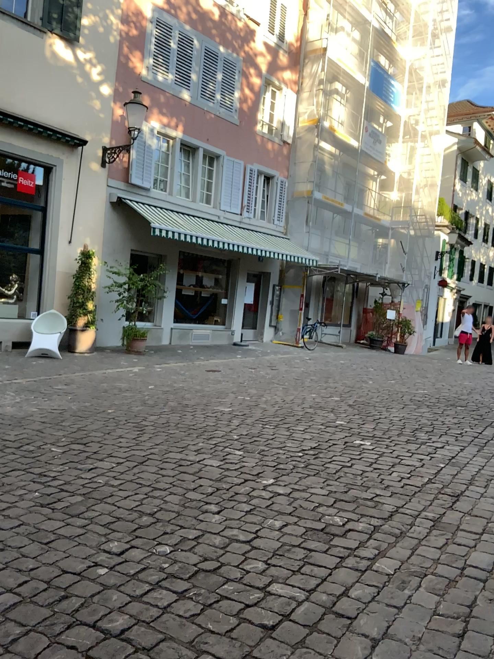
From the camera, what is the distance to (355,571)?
245cm

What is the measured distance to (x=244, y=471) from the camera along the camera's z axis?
3.81m

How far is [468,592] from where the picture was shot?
2.32 m

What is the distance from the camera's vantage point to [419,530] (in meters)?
2.91

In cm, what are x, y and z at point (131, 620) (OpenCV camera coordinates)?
(-43, 111, 206)

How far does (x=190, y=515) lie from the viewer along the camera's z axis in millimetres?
3045

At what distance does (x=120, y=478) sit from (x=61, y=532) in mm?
811

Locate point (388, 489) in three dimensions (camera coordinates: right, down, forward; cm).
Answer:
(91, 106, 352)

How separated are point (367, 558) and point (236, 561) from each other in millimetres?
613

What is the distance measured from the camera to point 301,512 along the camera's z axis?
123 inches

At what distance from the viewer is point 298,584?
92.2 inches

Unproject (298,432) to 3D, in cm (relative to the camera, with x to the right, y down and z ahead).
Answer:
(46, 97, 486)

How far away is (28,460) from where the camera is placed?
396cm

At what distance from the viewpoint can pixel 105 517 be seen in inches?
117
